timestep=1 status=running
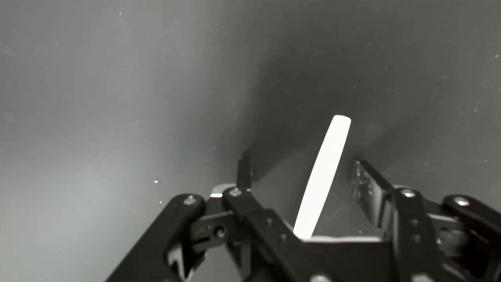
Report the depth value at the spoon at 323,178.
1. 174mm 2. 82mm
1
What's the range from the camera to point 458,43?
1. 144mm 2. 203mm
1
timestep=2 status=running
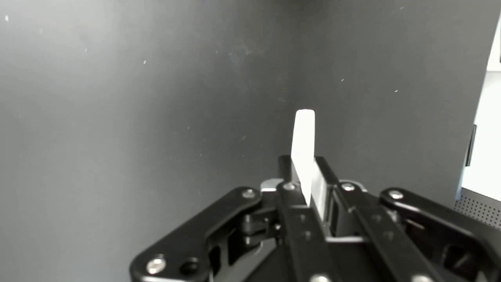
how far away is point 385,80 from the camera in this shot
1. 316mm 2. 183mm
1
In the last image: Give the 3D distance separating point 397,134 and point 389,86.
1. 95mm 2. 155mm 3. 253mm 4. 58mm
4
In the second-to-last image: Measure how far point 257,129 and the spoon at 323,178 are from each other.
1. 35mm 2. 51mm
2
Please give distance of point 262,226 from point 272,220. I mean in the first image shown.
5mm
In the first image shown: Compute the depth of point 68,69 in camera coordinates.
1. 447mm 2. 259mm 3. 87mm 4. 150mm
4
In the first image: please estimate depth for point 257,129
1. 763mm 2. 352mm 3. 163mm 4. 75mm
3
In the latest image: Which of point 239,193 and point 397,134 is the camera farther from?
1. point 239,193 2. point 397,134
2
